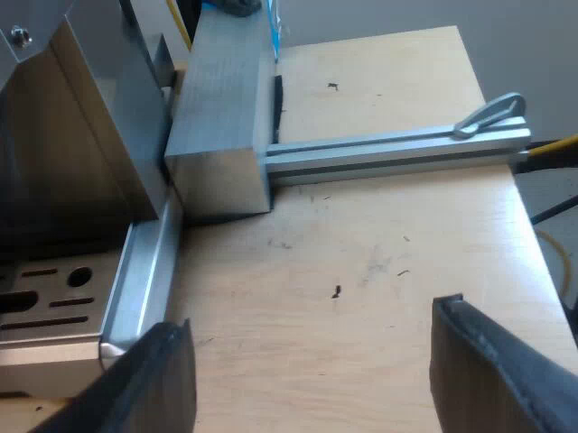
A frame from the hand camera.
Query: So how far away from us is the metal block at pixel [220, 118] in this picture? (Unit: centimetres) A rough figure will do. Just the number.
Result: 49
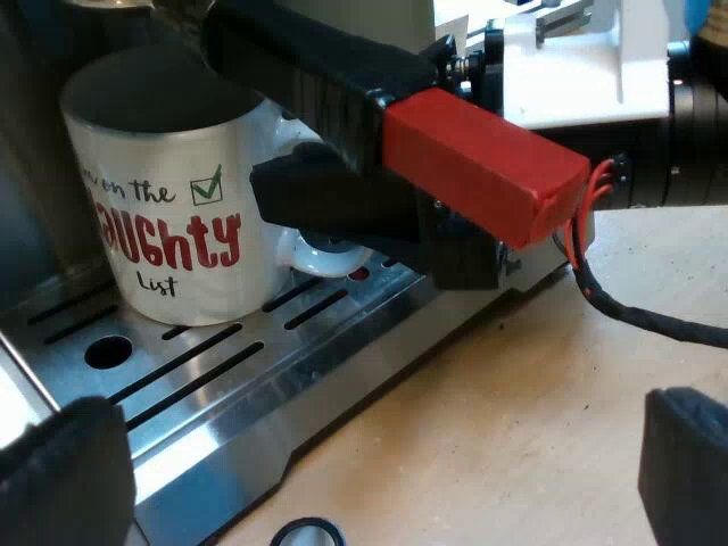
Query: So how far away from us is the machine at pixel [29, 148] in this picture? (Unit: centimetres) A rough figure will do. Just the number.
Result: 28
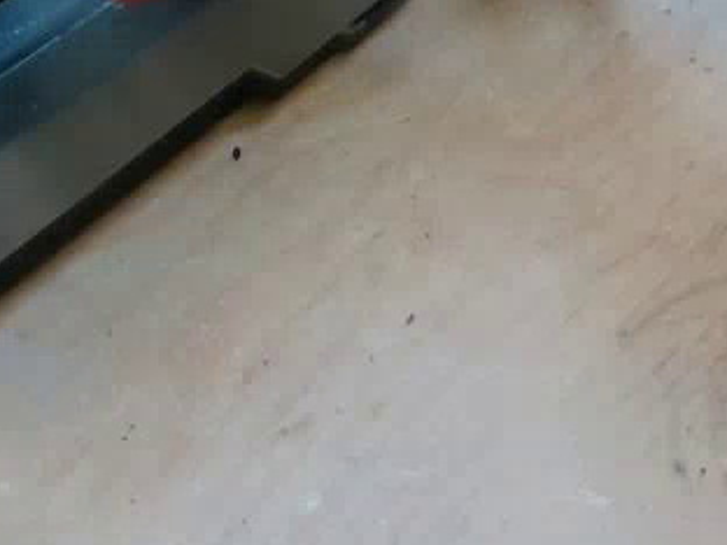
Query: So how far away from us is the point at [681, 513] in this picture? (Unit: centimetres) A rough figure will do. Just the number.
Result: 31
